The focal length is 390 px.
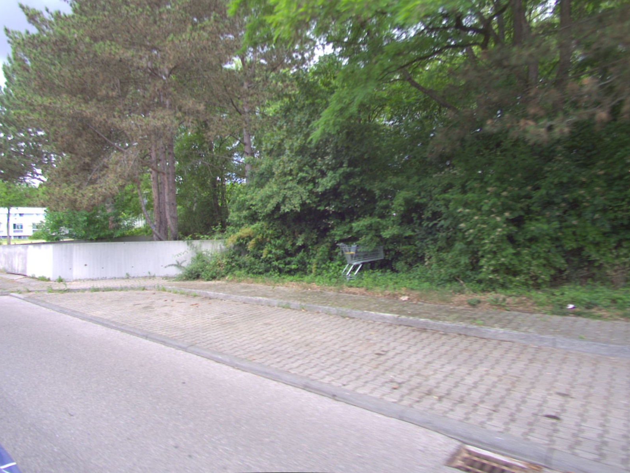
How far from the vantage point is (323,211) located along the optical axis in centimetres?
1066

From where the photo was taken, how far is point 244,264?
1157 centimetres

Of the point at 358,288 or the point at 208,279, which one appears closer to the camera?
the point at 358,288

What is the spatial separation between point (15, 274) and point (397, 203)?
13459 mm

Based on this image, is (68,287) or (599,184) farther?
(68,287)

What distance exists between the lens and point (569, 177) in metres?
7.21

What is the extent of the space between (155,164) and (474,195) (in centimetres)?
994

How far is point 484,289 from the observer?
24.6ft

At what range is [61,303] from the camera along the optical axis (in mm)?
8545

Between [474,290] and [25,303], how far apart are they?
9901mm

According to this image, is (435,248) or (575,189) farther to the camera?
(435,248)

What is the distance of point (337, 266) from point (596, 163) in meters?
5.64

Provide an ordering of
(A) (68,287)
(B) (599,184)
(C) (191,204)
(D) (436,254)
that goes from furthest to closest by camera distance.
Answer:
(C) (191,204) > (A) (68,287) > (D) (436,254) > (B) (599,184)

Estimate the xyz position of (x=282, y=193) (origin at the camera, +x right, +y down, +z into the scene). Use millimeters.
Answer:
(-867, -1100, 10302)

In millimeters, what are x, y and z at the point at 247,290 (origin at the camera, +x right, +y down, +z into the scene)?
(-1593, 1236, 9143)

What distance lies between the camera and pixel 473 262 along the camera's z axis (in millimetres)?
7456

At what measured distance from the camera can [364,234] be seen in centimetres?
1021

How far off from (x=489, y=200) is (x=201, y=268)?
771 cm

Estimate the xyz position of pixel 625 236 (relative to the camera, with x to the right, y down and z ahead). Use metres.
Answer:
(5.11, 0.00, 6.86)

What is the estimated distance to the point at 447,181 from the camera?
829 cm

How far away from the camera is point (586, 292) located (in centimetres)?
652

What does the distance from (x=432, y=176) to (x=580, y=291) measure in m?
4.08

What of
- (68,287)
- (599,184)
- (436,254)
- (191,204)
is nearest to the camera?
(599,184)
